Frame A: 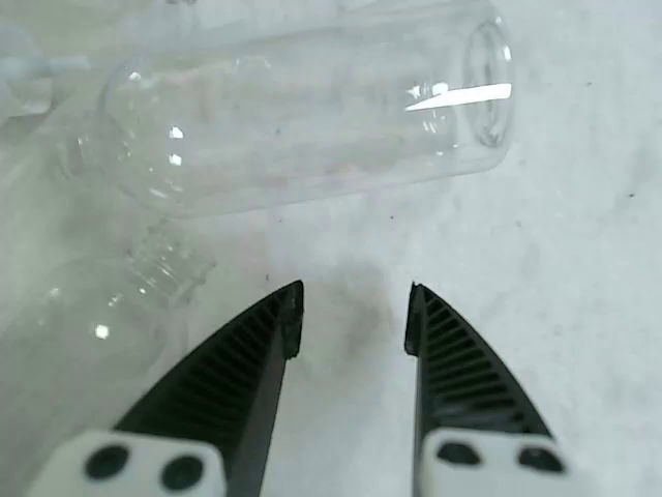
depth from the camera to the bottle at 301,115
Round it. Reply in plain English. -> It's 15 centimeters away.
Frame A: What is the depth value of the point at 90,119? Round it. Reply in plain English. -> That's 14 centimeters.
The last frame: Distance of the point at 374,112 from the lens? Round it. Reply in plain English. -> Depth: 15 centimeters.
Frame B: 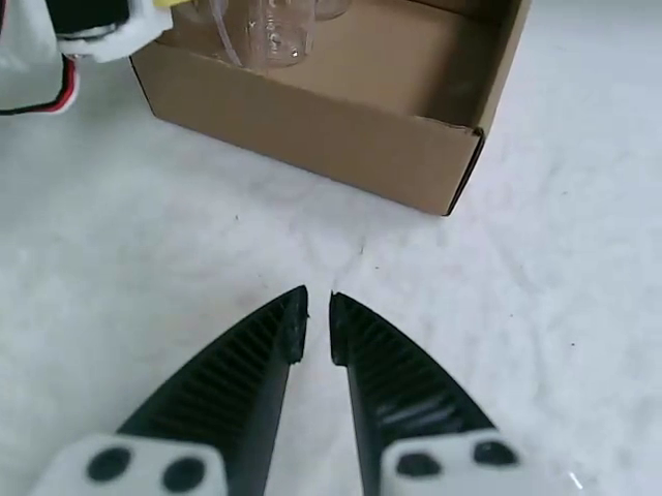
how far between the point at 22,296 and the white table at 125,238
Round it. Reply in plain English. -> Roughly 5 centimeters.
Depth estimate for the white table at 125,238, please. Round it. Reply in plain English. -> Close to 23 centimeters.
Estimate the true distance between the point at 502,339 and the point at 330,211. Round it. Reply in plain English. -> 10 centimeters or so.
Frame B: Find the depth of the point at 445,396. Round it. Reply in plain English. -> About 9 centimeters.
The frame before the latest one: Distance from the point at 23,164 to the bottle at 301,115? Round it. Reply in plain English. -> Approximately 9 centimeters.
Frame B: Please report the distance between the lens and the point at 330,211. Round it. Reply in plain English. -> It's about 24 centimeters away.
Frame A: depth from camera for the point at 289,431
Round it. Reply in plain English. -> That's 14 centimeters.
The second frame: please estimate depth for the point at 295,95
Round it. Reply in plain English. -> Estimated at 20 centimeters.
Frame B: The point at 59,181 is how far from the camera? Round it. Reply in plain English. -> About 24 centimeters.
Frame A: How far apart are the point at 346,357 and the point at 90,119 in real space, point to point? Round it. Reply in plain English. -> Close to 11 centimeters.
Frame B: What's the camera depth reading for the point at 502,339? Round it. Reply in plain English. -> Roughly 20 centimeters.
